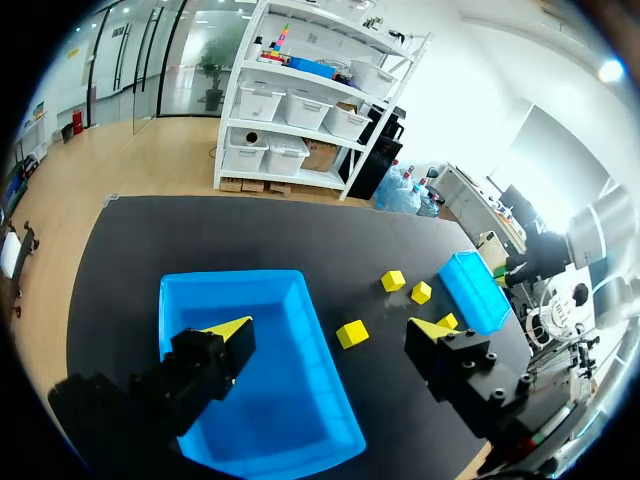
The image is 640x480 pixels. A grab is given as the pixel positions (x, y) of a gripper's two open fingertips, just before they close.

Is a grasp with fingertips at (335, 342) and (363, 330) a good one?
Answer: Yes

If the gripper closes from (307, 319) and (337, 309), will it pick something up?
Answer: No

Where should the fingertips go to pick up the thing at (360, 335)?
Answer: [[338, 318], [360, 354]]

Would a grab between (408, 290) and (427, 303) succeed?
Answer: Yes

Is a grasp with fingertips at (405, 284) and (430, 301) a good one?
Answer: Yes

